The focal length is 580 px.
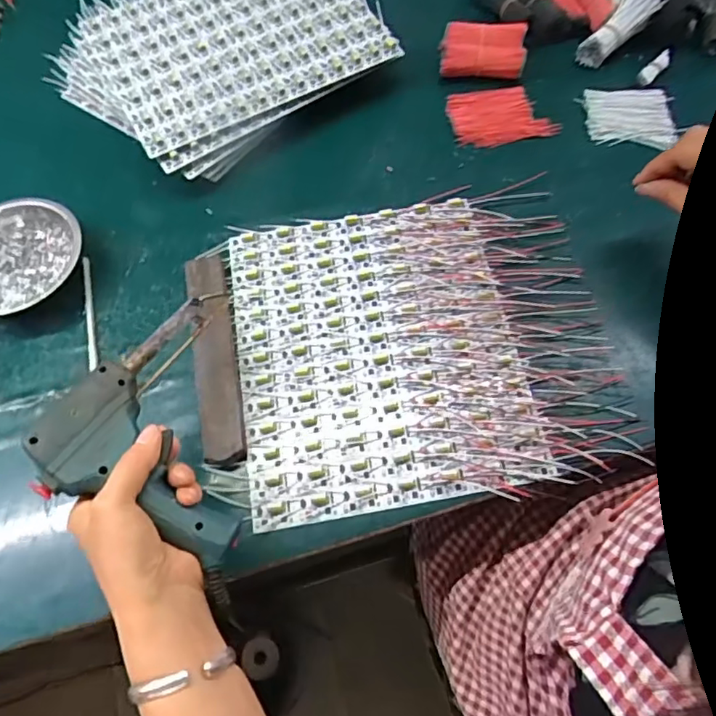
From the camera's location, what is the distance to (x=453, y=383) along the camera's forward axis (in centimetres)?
49.1

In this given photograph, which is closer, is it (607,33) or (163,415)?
(163,415)

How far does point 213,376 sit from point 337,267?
15.9 cm

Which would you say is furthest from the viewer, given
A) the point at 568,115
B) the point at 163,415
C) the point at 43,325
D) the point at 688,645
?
the point at 568,115

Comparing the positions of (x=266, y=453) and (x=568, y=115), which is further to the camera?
(x=568, y=115)

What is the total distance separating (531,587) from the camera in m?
0.476

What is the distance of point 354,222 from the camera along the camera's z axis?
1.879ft

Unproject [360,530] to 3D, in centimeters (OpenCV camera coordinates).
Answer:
(0.2, 13.4, 44.8)

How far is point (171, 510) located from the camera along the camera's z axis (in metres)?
0.372

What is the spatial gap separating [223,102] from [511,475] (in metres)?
0.458

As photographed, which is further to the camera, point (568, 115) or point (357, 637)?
point (357, 637)

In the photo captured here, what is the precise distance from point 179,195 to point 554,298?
0.389 m

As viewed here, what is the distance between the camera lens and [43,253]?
57.6 cm

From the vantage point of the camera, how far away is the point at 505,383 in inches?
19.28

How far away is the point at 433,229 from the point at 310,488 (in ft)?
0.898

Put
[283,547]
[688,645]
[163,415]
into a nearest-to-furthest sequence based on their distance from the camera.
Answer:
[688,645]
[283,547]
[163,415]

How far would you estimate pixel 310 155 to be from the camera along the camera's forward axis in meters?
0.603

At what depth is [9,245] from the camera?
1.901ft

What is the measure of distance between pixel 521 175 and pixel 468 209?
0.239ft

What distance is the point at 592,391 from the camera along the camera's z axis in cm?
48.6

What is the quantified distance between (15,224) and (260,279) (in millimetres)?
257

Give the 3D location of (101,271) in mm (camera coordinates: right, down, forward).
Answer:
(-255, -86, 572)

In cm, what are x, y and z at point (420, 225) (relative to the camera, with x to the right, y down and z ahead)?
(6.1, -13.0, 56.4)
